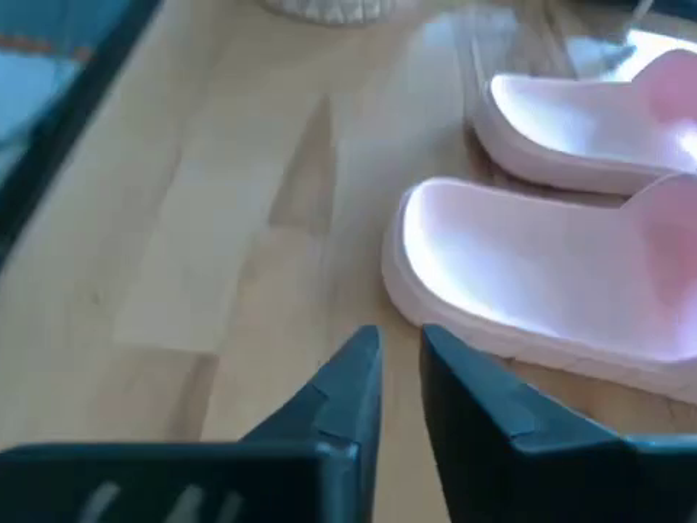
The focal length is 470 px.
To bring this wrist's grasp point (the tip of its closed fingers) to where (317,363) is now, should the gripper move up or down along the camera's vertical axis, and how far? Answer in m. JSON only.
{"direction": "down", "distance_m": 0.023}

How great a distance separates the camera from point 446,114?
30.4 cm

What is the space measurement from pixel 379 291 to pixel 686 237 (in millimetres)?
158

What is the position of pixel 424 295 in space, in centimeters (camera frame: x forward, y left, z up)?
(19.7, -3.2, -1.4)

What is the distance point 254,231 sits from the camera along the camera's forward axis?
22.5 cm

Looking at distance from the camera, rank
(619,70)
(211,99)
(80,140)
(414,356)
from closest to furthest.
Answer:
(414,356) → (80,140) → (211,99) → (619,70)

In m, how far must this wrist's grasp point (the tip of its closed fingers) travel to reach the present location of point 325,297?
0.106

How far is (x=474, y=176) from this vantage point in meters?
0.275

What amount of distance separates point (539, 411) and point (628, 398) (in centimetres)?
18.3

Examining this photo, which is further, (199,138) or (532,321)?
(199,138)

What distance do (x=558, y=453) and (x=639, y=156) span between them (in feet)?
0.994

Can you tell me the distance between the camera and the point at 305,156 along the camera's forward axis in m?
0.259

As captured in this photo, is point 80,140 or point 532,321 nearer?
point 532,321

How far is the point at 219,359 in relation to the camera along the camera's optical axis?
7.39 inches

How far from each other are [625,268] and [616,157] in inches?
3.16

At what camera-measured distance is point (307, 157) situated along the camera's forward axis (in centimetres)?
25.9

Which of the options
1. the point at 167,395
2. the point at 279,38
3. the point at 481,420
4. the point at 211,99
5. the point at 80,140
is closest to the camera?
the point at 481,420

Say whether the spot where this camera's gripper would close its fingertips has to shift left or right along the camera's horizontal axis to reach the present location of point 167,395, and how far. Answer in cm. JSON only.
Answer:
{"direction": "left", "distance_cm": 8.1}

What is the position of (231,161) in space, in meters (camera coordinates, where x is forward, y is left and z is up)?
(0.247, 0.061, 0.052)

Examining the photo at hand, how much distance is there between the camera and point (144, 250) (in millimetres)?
209

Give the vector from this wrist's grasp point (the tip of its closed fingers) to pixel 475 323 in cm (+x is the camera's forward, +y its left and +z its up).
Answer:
(8.5, -3.9, -0.7)

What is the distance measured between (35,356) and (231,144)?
0.136 meters

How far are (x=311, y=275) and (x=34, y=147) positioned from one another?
0.489ft

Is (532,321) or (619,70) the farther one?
(619,70)

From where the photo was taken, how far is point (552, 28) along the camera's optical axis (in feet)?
1.308

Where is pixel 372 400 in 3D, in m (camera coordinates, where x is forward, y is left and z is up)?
(0.072, -0.004, -0.021)

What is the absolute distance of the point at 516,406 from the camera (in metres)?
0.066
